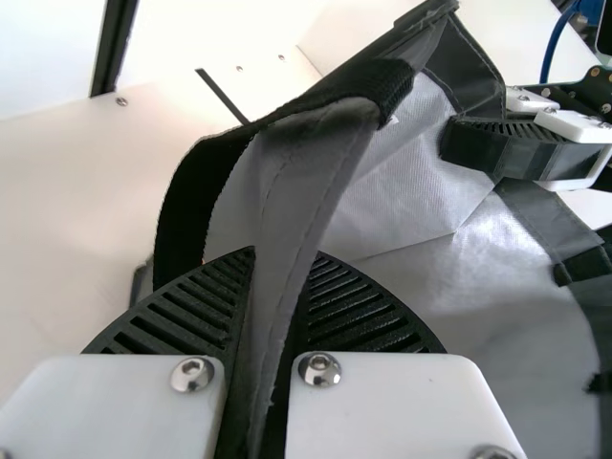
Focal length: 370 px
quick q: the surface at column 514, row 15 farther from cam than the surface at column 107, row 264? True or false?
true
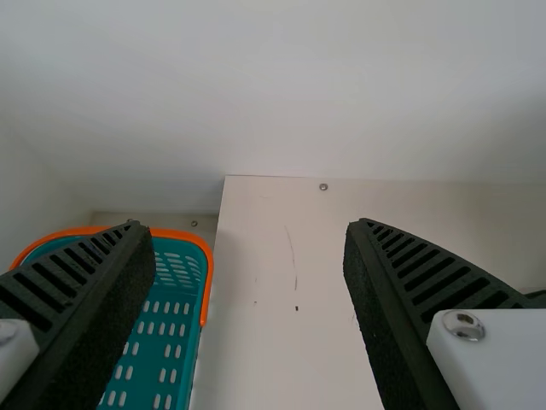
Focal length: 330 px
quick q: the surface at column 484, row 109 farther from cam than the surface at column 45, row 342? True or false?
true
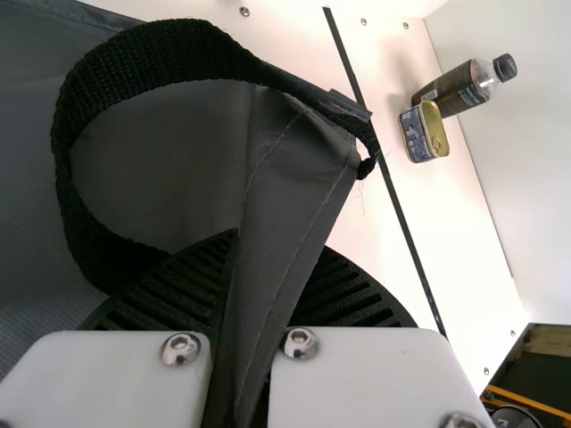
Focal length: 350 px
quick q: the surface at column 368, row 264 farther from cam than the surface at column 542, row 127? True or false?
false
